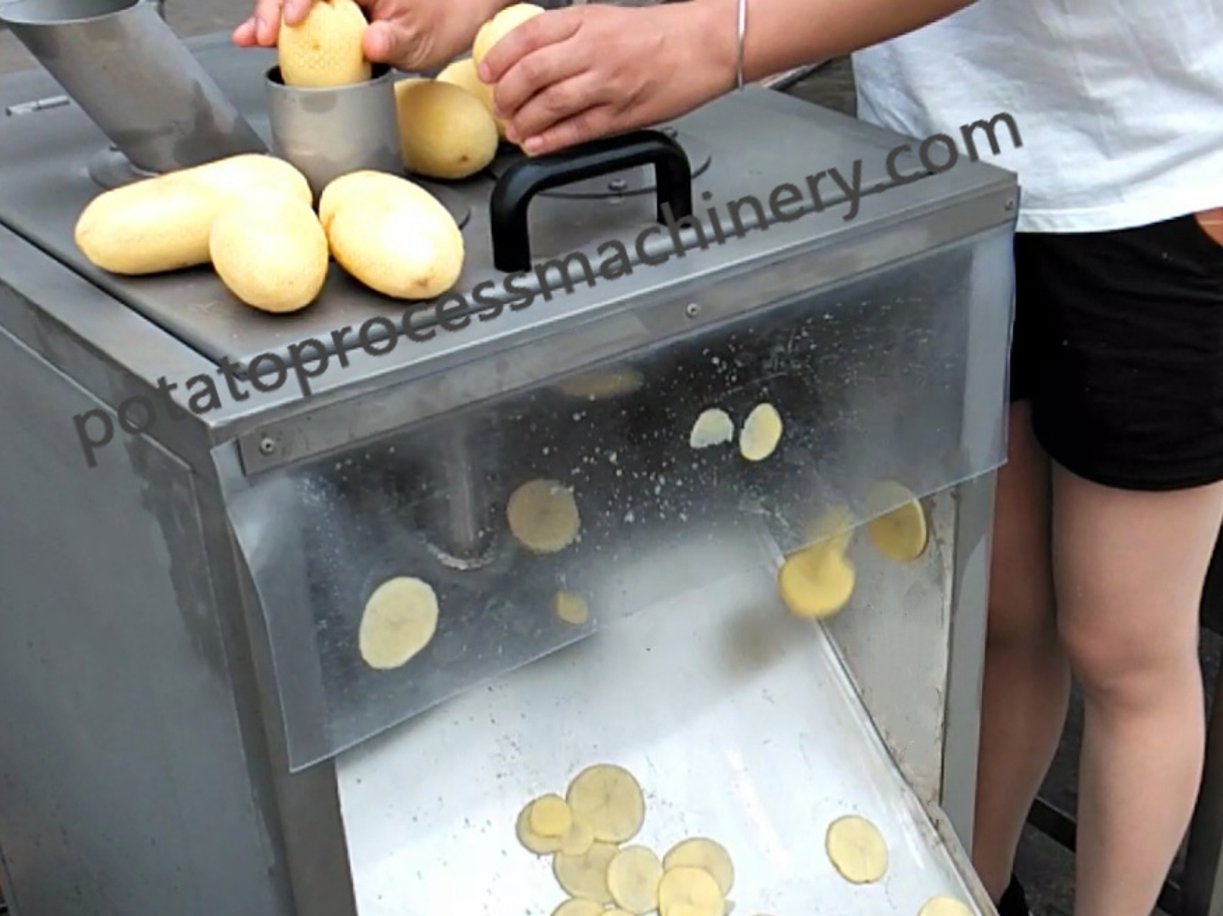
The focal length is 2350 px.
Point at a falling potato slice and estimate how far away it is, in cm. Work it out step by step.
Location: (397, 622)
Edge pixels: (371, 667), (422, 580)
Apparent span = sqrt((422 - 371)^2 + (667 - 580)^2) = 101 px
Real span ≈ 5.7 cm
Depth = focal length * real span / apparent span = 2350 * 5.7 / 101 = 132.6 cm
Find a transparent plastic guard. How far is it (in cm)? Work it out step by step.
Location: (621, 483)
Edge pixels: (268, 629), (1007, 327)
Apparent span = sqrt((1007 - 268)^2 + (629 - 327)^2) = 798 px
Real span ≈ 47.8 cm
Depth = focal length * real span / apparent span = 2350 * 47.8 / 798 = 140.8 cm
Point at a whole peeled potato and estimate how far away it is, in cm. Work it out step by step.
Location: (177, 212)
Edge pixels: (79, 248), (294, 170)
Apparent span = sqrt((294 - 79)^2 + (248 - 170)^2) = 229 px
Real span ≈ 13.1 cm
Depth = focal length * real span / apparent span = 2350 * 13.1 / 229 = 134.4 cm
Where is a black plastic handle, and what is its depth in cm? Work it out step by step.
Location: (580, 171)
Edge pixels: (491, 216), (687, 153)
Apparent span = sqrt((687 - 491)^2 + (216 - 153)^2) = 206 px
Real span ≈ 11.8 cm
Depth = focal length * real span / apparent span = 2350 * 11.8 / 206 = 134.6 cm
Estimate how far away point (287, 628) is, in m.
1.288
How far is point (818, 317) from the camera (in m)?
1.440
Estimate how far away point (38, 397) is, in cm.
138.4
